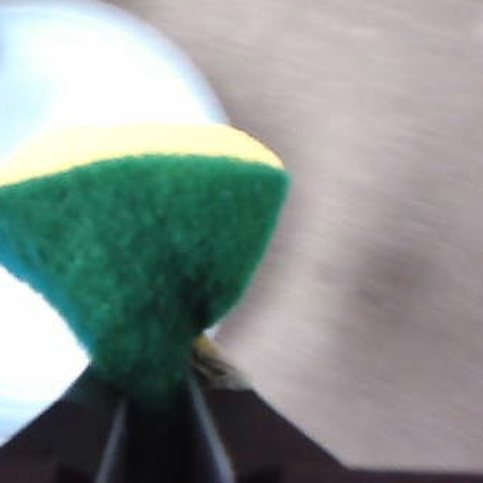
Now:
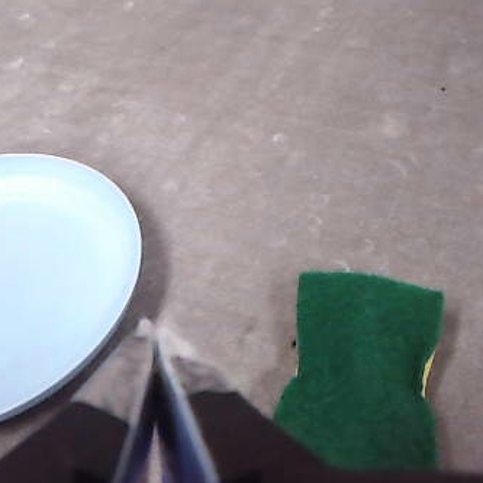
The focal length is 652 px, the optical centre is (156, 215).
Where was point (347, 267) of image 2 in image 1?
[435, 214]
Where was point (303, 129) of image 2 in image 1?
[395, 24]
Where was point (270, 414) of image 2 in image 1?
[349, 376]
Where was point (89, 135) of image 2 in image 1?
[142, 13]
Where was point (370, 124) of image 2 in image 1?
[473, 22]
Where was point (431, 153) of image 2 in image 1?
out of view
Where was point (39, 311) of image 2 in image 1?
hidden
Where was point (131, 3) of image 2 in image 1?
out of view
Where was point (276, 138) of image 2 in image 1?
[363, 34]
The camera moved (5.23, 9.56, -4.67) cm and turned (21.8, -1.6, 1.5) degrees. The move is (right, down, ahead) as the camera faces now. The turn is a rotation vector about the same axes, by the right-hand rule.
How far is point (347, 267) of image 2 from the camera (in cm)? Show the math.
Match in image 1: (435, 214)
Lens distortion: small
With the camera's turn undone = (435, 214) rotated by (-21.8, 1.6, -1.5) degrees = (482, 468)
Shift in y = 468 - 267 = 201 px
Pixels from centre = 468 - 215 = 253 px
Depth = (focal length * move down - pixels from centre * move ahead) / shift = (652 * 9.56 - 253 * (-4.67)) / 201 = (6233.12 - (-1181.51)) / 201 = 7414.63 / 201 = 36.9 cm
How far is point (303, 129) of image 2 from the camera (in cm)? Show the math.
Match in image 1: (395, 24)
Lens distortion: small
With the camera's turn undone = (395, 24) rotated by (-21.8, 1.6, -1.5) degrees = (405, 271)
Shift in y = 271 - 129 = 142 px
Pixels from centre = 271 - 215 = 56 px
Depth = (focal length * move down - pixels from centre * move ahead) / shift = (652 * 9.56 - 56 * (-4.67)) / 142 = (6233.12 - (-261.52)) / 142 = 6494.64 / 142 = 45.7 cm
